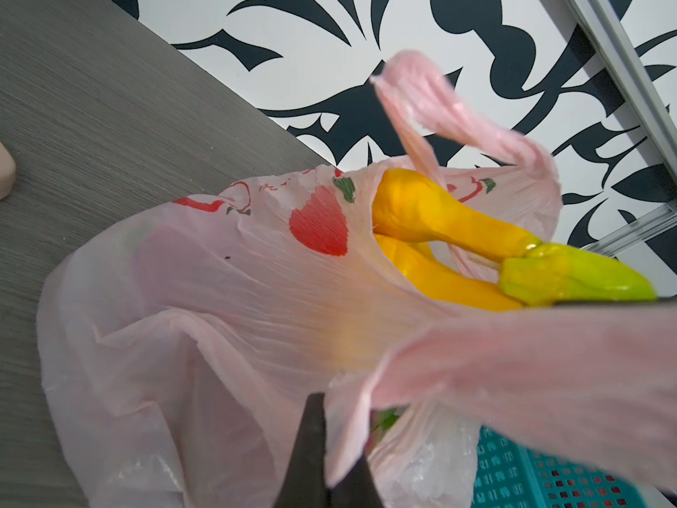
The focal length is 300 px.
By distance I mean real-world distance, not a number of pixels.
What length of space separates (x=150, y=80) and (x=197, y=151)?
111 millimetres

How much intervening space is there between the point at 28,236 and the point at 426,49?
1.791ft

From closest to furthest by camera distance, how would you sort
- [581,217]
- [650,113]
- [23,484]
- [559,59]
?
1. [23,484]
2. [559,59]
3. [650,113]
4. [581,217]

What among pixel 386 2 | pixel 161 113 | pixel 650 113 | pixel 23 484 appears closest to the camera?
pixel 23 484

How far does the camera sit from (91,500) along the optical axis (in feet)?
0.51

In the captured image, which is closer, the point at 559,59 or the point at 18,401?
the point at 18,401

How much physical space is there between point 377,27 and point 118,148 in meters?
0.40

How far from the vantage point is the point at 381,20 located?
0.46 m

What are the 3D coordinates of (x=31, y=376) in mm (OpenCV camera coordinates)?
(-174, 64, 167)

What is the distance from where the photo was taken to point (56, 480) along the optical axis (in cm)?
15.6

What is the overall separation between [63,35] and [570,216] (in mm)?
959

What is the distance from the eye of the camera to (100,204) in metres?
0.24

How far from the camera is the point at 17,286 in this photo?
0.18 metres

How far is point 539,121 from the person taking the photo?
582 millimetres

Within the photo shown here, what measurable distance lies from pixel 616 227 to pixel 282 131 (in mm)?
827

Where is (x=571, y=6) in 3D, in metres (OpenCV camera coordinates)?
(0.334, -0.334, 0.438)

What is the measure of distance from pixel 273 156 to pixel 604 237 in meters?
0.84

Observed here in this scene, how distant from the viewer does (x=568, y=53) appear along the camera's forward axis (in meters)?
0.50

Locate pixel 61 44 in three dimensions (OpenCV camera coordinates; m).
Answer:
(-0.291, -0.205, 0.295)

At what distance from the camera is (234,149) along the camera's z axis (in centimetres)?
39.6

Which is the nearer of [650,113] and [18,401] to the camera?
[18,401]

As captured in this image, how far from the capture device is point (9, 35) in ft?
0.85
